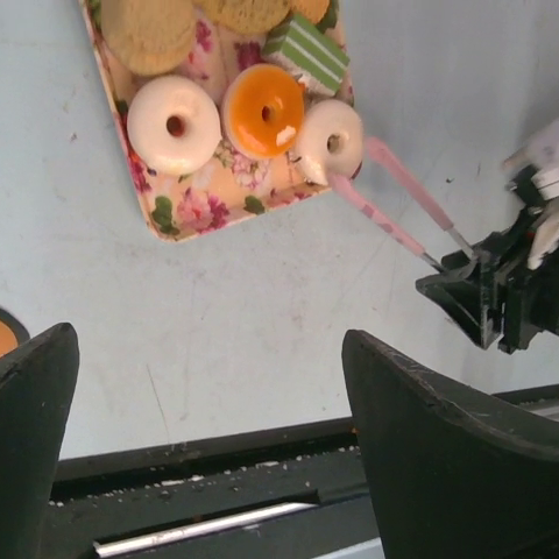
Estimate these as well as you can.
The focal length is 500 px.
To centre the white donut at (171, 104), which direction would be counterproductive to pan, left or right?
A. right B. left

A

Which way does the white donut travel if it's shoved inward, toward the photo's middle, left or right?
A. right B. left

A

